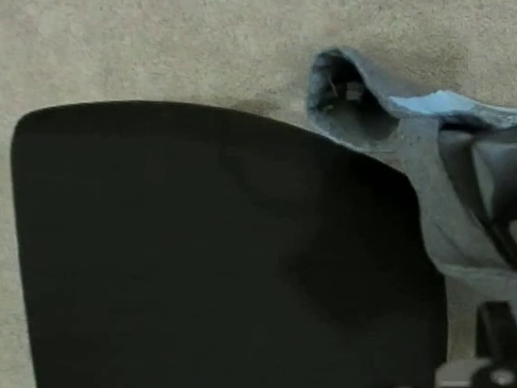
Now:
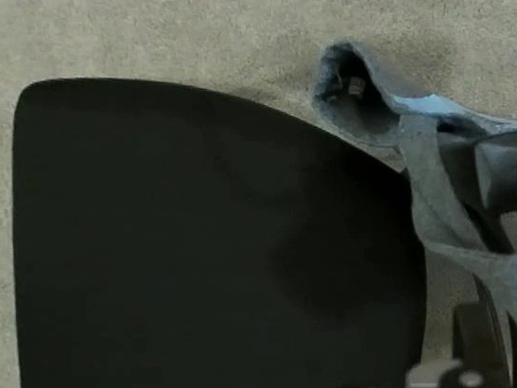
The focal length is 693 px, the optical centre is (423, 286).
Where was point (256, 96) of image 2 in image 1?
[259, 107]
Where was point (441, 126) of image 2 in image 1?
[445, 125]
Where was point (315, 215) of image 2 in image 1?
[324, 228]
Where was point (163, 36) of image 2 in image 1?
[162, 55]
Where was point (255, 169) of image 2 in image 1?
[259, 186]
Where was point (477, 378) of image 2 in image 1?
on the gripper
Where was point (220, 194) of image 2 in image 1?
[225, 214]
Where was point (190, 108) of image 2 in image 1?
[188, 127]
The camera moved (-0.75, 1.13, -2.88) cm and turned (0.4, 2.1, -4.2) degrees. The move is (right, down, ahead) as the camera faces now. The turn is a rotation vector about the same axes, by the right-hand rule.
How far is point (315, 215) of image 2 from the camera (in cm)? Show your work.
In image 1: (324, 228)
Lens distortion: small
Without the rotation = (324, 228) rotated by (-0.4, -2.1, 4.2) degrees = (302, 224)
Parallax in x = 302 - 315 = -13 px
Pixels from centre = 302 - 423 = -121 px
Depth = (focal length × move right - pixels from centre × move ahead) / parallax = (693 × (-0.75) - (-121) × (-2.88)) / (-13) = (-519.75 - 348.48) / (-13) = -868.23 / (-13) = 66.8 cm
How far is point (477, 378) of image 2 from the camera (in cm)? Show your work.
In image 1: it moves with the camera, so can't triangulate
Depth by eye ≈ 12.7 cm
